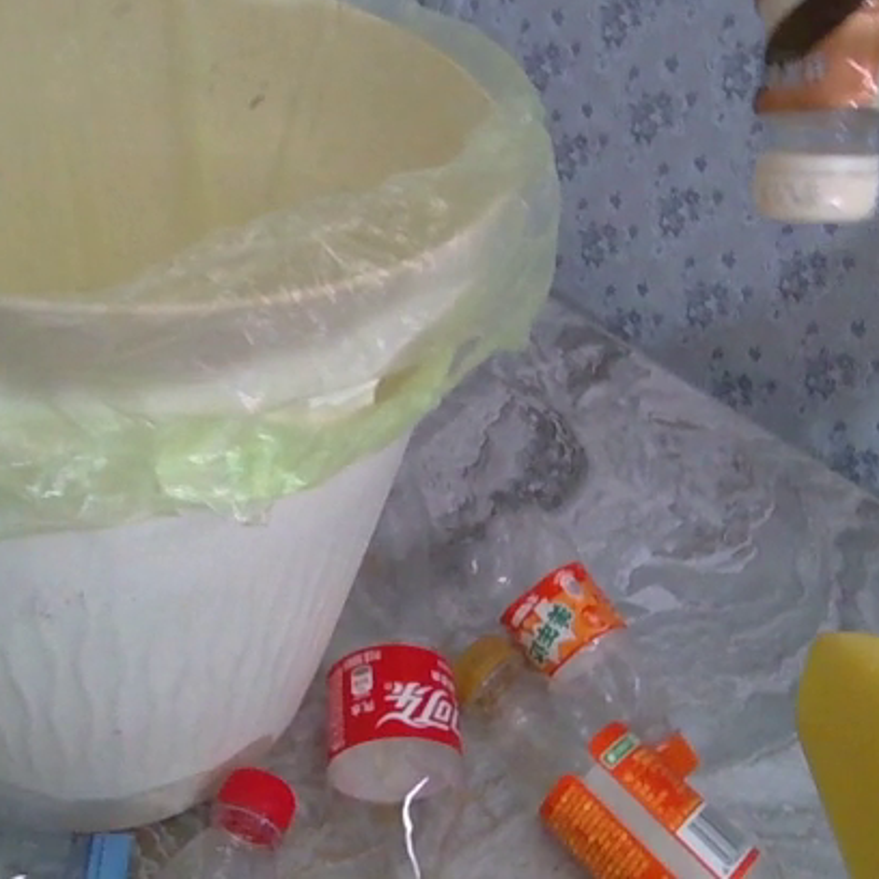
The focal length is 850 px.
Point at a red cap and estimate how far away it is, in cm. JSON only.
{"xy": [257, 804], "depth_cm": 34.4}
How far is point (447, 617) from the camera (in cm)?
48.5
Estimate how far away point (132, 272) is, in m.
0.444
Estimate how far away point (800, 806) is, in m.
0.433
